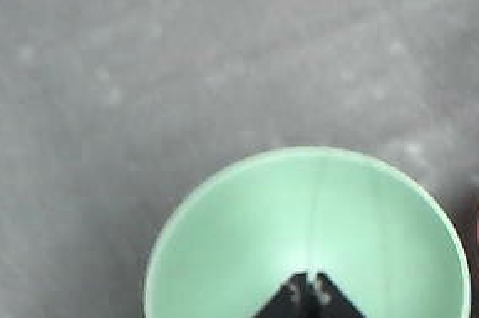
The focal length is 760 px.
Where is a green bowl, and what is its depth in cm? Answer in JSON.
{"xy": [302, 210], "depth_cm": 41.5}
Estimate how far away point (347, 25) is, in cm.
55.5
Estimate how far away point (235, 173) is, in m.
0.39
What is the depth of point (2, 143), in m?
0.50
